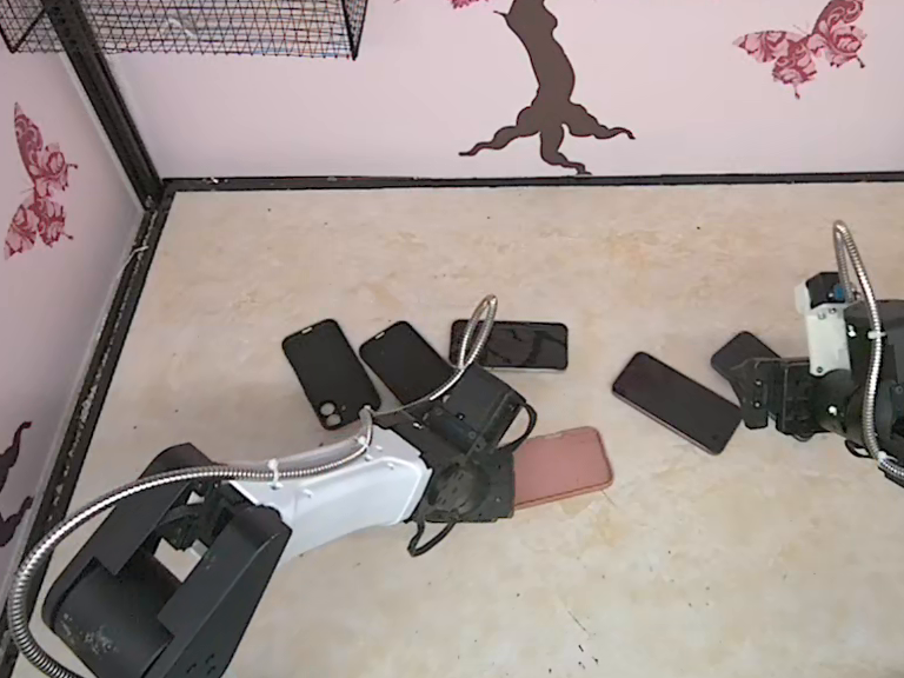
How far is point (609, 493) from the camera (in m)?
0.932
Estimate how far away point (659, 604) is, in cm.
86.5
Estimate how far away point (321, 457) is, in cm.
57.8
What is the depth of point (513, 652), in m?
0.831
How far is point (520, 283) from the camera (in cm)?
112.2
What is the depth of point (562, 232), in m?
1.189
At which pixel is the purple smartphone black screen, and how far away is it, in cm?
(682, 400), 101.7 cm
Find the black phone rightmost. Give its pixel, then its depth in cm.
(742, 349), 105.3 cm
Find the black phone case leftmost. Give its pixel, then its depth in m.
(324, 365), 1.035 m
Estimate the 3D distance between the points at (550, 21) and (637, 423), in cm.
51.7
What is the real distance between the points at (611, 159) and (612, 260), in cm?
18.0
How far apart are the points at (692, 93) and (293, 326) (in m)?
0.626
